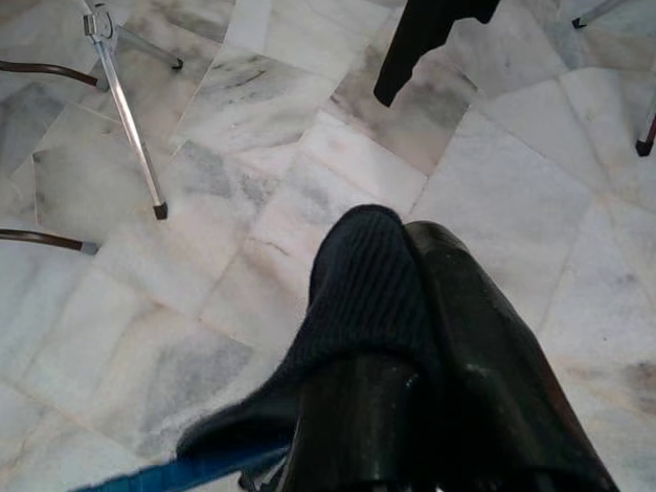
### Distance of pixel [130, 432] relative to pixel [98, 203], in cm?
It comes to 48 centimetres.

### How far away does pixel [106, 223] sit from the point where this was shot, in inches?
It's about 35 inches away.

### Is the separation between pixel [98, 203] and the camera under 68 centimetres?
no

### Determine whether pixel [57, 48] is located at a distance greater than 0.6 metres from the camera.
yes

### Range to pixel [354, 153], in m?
0.94 metres.

